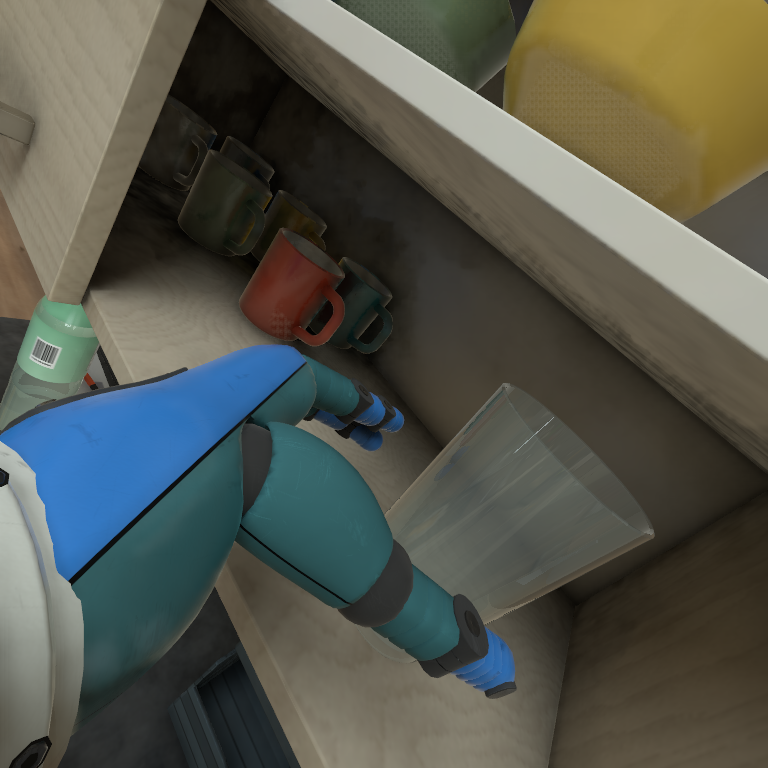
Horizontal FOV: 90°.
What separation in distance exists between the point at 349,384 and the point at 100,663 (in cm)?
12.2

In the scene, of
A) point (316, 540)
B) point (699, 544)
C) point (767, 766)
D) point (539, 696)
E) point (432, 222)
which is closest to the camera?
point (316, 540)

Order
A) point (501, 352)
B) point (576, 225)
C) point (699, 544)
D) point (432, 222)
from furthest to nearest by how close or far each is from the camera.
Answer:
point (432, 222) > point (501, 352) > point (699, 544) > point (576, 225)

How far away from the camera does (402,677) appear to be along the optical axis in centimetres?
20.4

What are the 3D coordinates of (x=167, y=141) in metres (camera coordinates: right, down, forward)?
(-0.269, -0.301, 0.471)

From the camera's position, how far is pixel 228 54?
21.23 inches

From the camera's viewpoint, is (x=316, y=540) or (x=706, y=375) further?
(x=706, y=375)

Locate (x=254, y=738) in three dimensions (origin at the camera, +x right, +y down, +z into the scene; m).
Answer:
(-0.192, 0.525, 0.561)

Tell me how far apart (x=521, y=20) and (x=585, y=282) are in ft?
1.374

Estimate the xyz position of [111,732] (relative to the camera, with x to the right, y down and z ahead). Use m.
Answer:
(-0.345, 0.441, 0.480)

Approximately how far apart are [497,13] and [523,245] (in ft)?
0.409

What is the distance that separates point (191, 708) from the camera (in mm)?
499

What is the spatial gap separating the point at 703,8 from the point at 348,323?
14.31 inches

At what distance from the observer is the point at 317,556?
83mm

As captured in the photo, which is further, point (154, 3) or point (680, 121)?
point (154, 3)

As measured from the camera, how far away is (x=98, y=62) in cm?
21.8

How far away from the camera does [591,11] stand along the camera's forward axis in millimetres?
139

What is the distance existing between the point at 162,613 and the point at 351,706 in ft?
0.549

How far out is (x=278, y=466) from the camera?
0.081 meters

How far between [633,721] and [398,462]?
8.99 inches

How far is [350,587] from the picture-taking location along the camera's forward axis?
0.088 m

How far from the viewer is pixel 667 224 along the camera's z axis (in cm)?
10.9

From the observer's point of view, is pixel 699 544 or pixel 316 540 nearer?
pixel 316 540
